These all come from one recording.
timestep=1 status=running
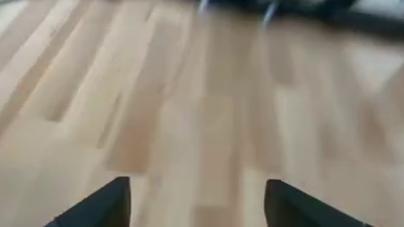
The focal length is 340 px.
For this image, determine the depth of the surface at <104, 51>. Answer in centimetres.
42.8 centimeters
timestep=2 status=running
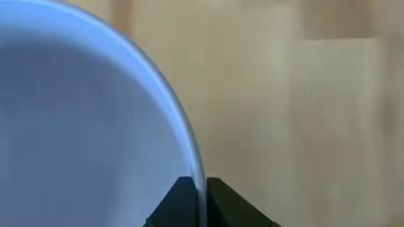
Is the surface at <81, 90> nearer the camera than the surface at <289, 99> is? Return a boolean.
true
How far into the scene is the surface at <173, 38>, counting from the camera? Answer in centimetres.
19.6 centimeters
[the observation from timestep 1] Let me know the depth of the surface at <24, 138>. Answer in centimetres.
30.0 centimeters
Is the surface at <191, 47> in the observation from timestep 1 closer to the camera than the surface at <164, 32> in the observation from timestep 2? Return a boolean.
false
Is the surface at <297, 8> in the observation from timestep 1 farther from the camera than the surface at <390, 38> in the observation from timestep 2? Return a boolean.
true
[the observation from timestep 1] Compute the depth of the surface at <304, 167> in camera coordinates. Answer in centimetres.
34.9 centimeters
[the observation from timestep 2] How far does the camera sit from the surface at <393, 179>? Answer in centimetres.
17.6 centimeters
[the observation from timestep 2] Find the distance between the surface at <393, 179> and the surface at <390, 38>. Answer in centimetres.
7.2 centimeters
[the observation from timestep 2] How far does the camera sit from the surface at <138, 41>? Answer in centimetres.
19.8 centimeters
